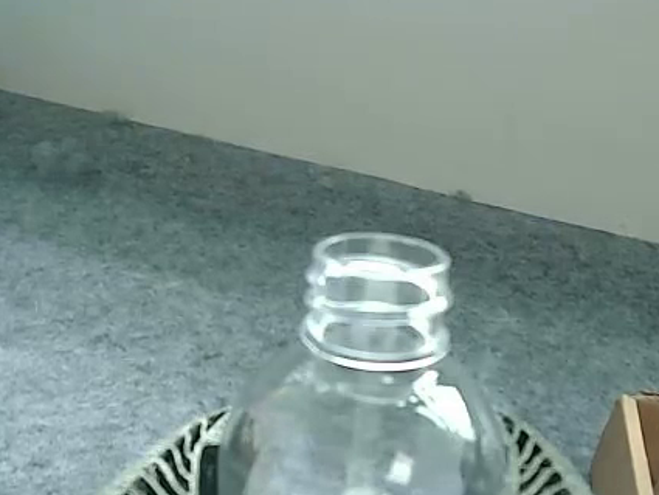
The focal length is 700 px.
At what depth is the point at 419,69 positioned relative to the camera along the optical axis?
43.8 centimetres

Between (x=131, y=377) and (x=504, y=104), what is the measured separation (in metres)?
0.278

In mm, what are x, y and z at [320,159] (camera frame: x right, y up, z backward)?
(-6, 61, -484)

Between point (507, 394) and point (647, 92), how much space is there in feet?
0.694

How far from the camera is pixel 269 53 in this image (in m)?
0.458

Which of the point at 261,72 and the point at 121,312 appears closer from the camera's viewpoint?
the point at 121,312

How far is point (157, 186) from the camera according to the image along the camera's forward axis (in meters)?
0.430

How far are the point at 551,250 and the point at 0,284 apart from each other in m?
0.306

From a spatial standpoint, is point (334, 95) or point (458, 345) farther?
point (334, 95)

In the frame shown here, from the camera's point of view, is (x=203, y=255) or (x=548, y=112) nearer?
(x=203, y=255)

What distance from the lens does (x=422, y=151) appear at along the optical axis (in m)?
0.463

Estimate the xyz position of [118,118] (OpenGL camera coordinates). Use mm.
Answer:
(-150, 91, -506)

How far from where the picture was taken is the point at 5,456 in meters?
0.253

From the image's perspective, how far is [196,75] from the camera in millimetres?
479

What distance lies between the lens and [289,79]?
46.3 cm

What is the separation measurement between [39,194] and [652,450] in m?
0.341

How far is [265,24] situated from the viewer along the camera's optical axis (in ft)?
1.475

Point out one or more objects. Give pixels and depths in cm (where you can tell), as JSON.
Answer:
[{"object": "pale wall", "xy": [444, 39], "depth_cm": 42.6}, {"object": "clear open-necked bottle", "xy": [360, 492]}]
